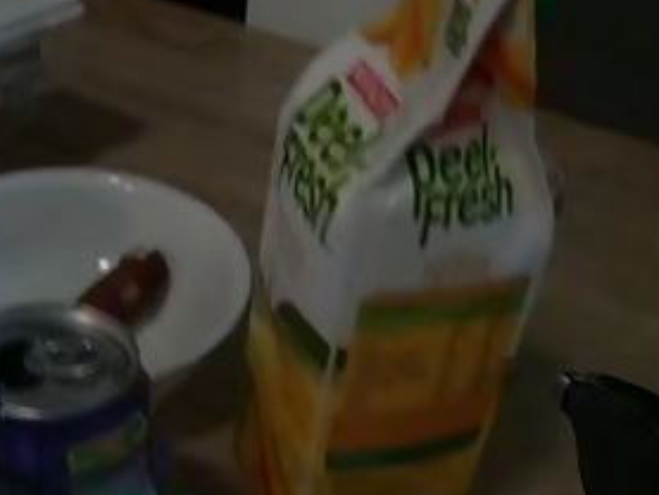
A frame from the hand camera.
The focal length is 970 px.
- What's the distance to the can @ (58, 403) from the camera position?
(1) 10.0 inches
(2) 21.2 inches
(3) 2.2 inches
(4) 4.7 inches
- (1) 10.0 inches
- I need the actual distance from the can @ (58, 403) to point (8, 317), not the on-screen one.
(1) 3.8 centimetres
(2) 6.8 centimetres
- (1) 3.8 centimetres
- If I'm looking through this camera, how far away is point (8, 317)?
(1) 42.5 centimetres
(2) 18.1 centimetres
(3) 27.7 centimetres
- (3) 27.7 centimetres
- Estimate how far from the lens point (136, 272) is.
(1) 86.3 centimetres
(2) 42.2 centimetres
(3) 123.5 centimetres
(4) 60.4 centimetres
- (2) 42.2 centimetres
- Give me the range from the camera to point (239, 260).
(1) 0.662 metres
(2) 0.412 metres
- (2) 0.412 metres
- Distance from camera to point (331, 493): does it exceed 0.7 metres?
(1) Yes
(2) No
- (2) No
